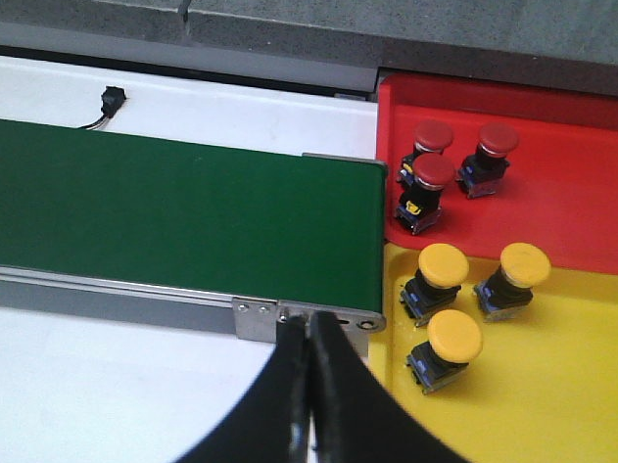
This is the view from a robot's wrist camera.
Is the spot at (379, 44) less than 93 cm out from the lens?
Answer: Yes
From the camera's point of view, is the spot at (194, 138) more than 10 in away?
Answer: Yes
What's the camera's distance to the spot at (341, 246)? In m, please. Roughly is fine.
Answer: 0.39 m
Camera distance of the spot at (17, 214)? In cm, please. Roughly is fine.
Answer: 38 cm
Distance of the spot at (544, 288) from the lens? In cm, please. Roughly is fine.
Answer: 44 cm
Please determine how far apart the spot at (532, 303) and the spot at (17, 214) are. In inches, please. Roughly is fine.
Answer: 17 in
